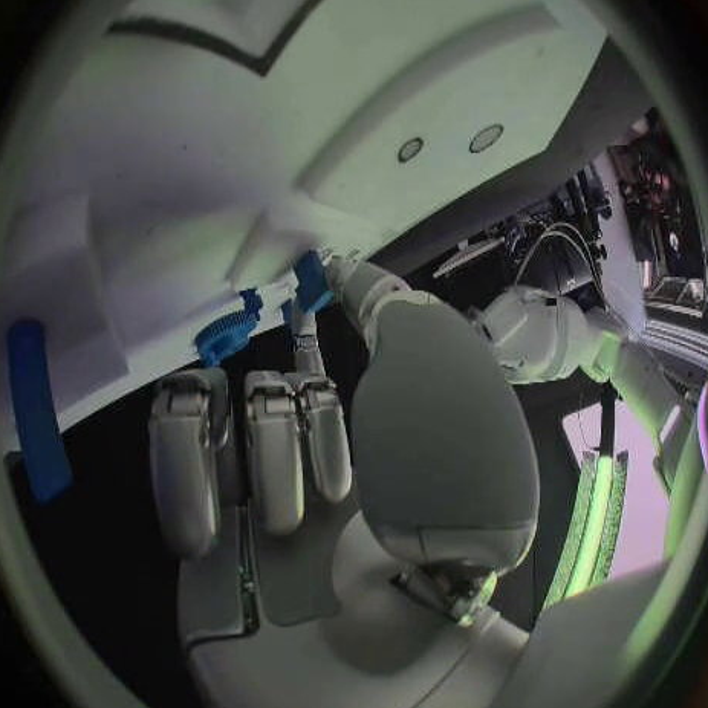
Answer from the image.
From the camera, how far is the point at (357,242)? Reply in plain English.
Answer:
14.7 centimetres.
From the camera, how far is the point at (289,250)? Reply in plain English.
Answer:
10.7 centimetres.
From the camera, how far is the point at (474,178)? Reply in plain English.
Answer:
12.5 centimetres.
